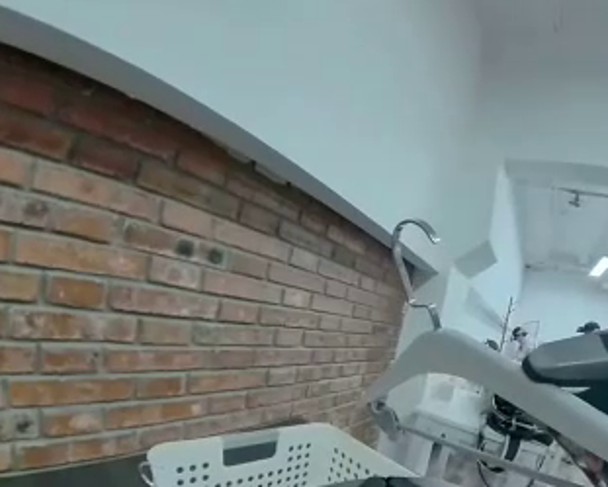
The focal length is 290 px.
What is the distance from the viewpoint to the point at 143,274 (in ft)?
1.93

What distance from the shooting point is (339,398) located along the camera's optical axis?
1042mm

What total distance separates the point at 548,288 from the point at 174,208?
644.2 centimetres

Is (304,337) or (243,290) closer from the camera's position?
(243,290)

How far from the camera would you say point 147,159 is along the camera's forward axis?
1.940 ft

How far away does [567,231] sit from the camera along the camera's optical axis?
3493mm

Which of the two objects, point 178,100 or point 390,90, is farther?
point 390,90

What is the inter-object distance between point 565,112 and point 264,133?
1.69 metres

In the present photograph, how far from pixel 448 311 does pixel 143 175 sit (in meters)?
1.42

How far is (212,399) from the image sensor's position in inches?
26.45

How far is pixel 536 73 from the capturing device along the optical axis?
1428 millimetres

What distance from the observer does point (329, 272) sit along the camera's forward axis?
38.94 inches

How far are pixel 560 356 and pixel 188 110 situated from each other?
2.080ft

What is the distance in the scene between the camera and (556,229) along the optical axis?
3.59 metres

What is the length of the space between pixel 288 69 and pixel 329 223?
1.557 feet

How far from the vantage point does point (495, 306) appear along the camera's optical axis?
8.957ft

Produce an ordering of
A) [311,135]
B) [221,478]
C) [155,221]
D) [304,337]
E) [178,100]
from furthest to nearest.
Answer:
1. [304,337]
2. [311,135]
3. [155,221]
4. [178,100]
5. [221,478]

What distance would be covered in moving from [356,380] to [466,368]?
108.0 cm

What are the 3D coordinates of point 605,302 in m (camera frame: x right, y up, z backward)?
(5.661, -0.724, -3.759)

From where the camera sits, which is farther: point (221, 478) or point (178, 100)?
point (178, 100)

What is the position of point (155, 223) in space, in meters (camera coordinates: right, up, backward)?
(-0.296, 0.048, -0.608)

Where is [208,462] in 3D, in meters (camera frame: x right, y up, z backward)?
(-0.126, -0.239, -0.284)

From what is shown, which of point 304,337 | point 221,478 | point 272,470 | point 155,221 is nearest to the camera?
point 221,478
